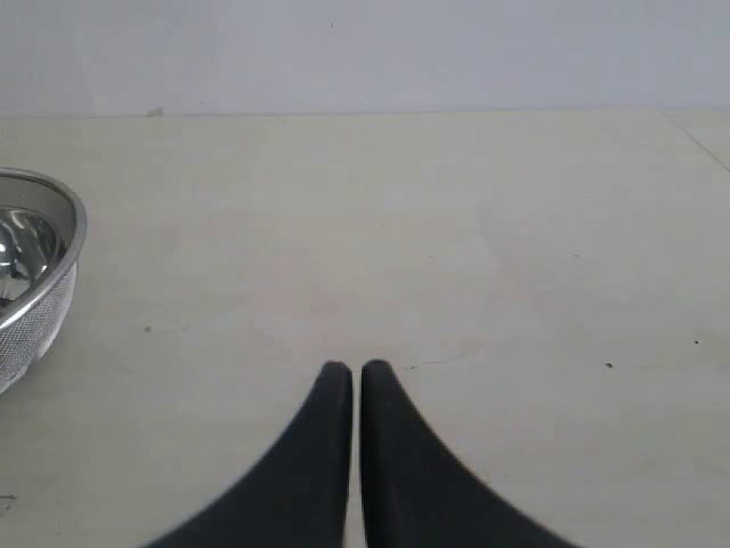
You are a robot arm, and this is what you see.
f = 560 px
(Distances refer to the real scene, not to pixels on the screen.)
Measured point to point, point [602, 35] and point [57, 482] are 64 cm apart.
Along the camera's viewing axis, point [57, 482] is 28 cm out.
Point [565, 138] sits 61 cm from the camera.
The distance between the camera and point [429, 56] comes out to 62 cm.
